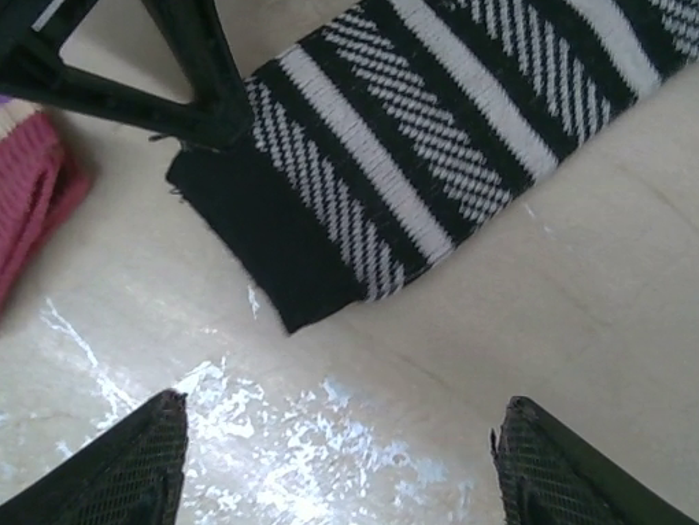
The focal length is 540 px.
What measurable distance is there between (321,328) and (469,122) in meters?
0.083

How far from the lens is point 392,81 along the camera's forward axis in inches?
6.84

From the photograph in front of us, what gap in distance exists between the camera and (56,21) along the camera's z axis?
11.0cm

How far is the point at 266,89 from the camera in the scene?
175 millimetres

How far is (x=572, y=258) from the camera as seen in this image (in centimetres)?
17.7

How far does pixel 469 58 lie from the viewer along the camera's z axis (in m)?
0.173

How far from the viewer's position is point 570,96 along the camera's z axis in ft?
0.566

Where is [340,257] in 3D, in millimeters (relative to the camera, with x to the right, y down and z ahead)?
(-3, -2, 174)

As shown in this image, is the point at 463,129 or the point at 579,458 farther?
the point at 463,129

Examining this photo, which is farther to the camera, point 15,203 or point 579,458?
point 15,203

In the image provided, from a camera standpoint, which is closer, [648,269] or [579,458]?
[579,458]

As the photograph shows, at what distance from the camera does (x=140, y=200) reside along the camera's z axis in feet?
0.624

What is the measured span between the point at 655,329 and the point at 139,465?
0.160m

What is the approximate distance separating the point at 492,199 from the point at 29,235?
15.0 cm

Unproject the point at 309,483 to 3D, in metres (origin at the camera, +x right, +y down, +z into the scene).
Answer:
(-0.013, 0.073, 0.180)

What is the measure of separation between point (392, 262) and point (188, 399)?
0.084 m

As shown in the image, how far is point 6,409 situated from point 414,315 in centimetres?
14.8

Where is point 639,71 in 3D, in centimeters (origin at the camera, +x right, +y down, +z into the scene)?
(9.4, -6.2, 17.2)

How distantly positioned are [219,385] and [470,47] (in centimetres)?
14.0

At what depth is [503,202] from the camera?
6.86 inches

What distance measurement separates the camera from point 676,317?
174 mm
